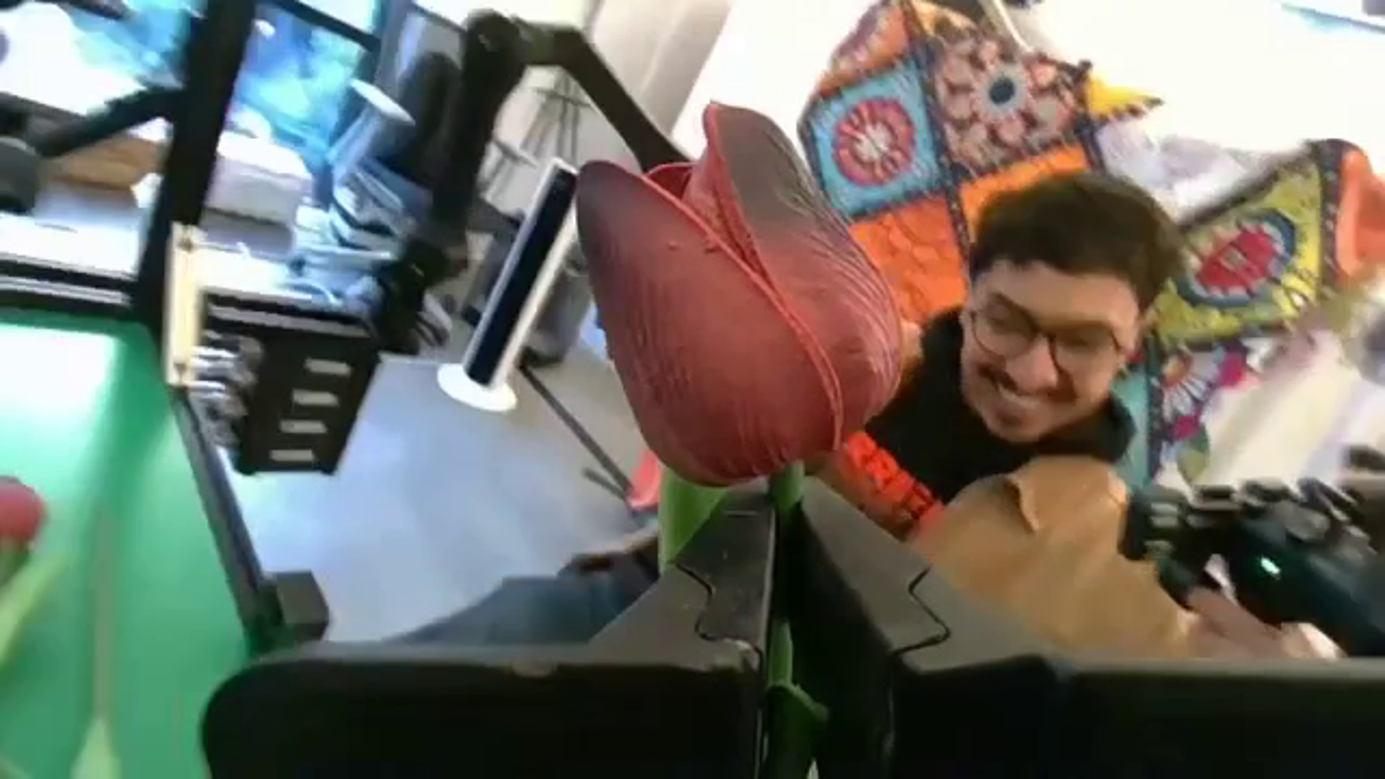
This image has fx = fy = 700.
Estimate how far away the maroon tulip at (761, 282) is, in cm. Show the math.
Real span ≈ 3.9 cm
Opposite edges: (611, 355), (851, 239)
Apparent span = √((851 − 611)² + (355 − 239)²) = 267 px
Depth = focal length × real span / apparent span = 700 × 3.9 / 267 = 10.2 cm
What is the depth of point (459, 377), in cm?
277.3
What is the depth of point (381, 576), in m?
1.761
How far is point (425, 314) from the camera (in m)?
0.897
